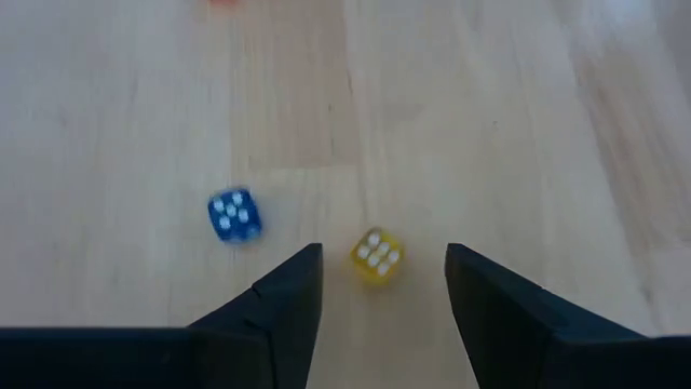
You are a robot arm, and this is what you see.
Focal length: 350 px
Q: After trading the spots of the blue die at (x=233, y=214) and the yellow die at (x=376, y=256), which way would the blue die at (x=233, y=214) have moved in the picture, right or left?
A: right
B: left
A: A
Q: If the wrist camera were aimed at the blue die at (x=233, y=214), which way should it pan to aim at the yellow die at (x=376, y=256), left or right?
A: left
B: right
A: B
